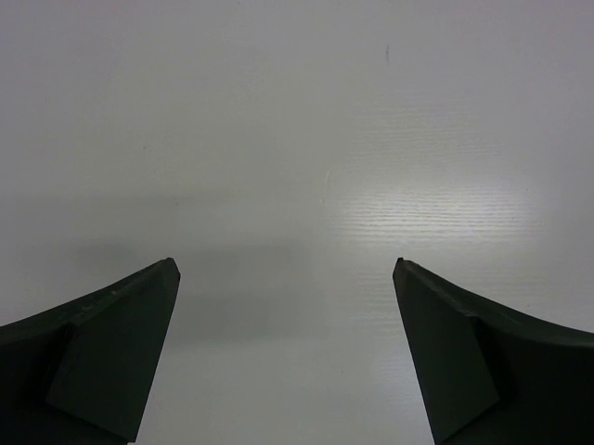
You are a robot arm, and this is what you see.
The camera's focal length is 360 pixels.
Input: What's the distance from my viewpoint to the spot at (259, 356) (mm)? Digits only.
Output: 295
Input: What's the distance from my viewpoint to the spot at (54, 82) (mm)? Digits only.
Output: 293
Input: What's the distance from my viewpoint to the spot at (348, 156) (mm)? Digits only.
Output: 297
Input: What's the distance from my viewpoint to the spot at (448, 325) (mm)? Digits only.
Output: 95
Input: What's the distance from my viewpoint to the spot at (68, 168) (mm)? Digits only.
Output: 293
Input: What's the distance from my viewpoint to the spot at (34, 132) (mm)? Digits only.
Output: 292
